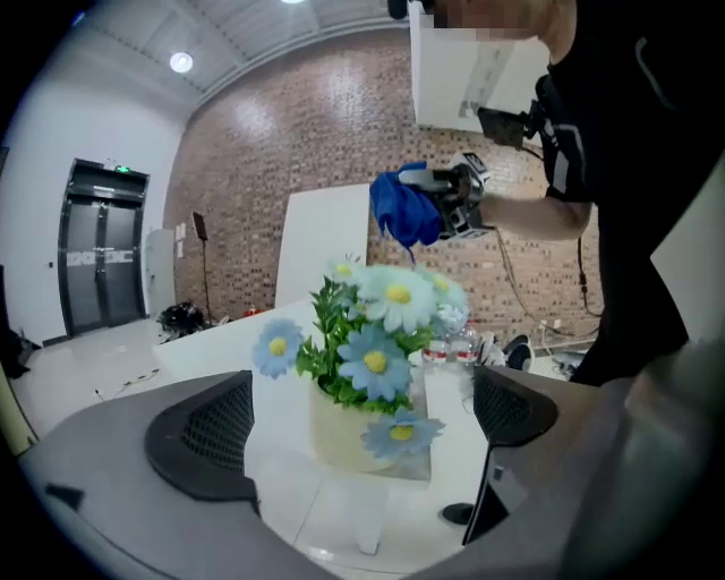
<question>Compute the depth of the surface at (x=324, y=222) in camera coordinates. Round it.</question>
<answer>About 164 centimetres.</answer>
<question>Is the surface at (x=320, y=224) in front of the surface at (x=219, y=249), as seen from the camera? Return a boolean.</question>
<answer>True</answer>
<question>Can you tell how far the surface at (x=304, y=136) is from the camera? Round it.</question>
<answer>About 168 centimetres.</answer>
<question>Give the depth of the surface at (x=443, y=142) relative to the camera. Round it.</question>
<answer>About 144 centimetres.</answer>
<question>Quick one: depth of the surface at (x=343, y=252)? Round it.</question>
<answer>About 158 centimetres.</answer>
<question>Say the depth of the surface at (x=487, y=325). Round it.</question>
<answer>About 157 centimetres.</answer>
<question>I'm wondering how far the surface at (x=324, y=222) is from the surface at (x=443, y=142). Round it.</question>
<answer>About 157 centimetres.</answer>
